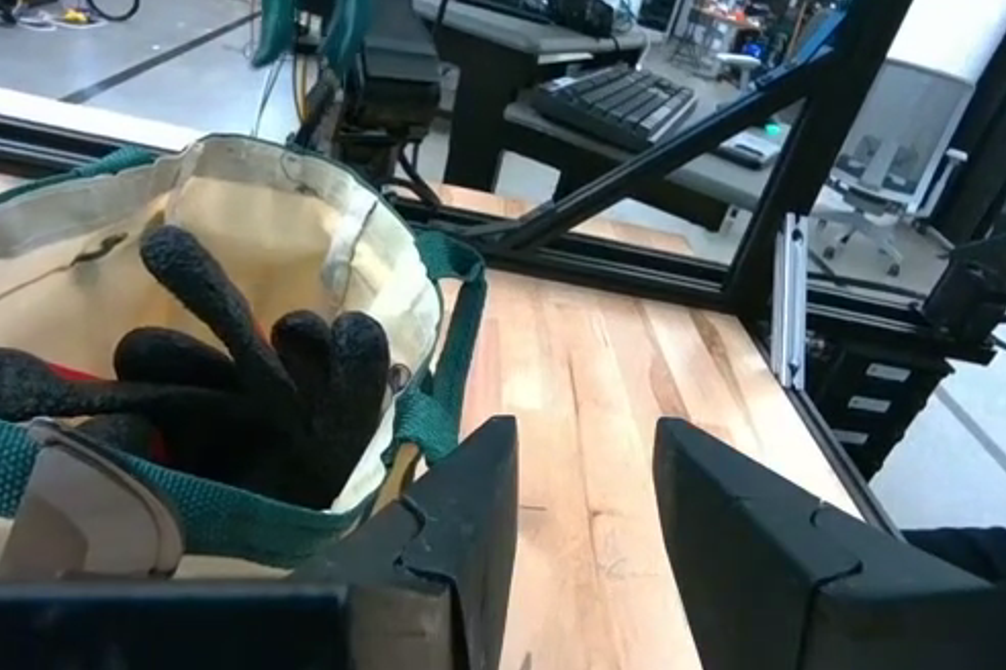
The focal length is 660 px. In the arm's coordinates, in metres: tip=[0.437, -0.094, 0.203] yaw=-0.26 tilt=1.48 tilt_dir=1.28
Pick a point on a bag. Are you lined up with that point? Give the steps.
Bag: at (13, 272)
Going straight down, the gripper lands: below the picture
Offset right in the picture ≈ -0.145 m
Offset up in the picture ≈ 0.075 m
Picture right, in the arm's axes = (cos(yaw), sin(yaw)) = (cos(-0.26), sin(-0.26)) = (0.966, -0.257)
Picture up, in the arm's axes = (-sin(yaw), cos(yaw)) = (0.257, 0.966)
Move = offset right × picture right + offset up × picture up = -0.145 × (0.966, -0.257) + 0.075 × (0.257, 0.966) = (-0.121, 0.110) m
New position = tip + move = (0.437, -0.094) + (-0.121, 0.110) = (0.316, 0.016) m
Length of the move = √((-0.121)² + 0.110²) = 0.164 m
Lined up (within 0.02 m)? 0.164 ≥ 0.02, so no
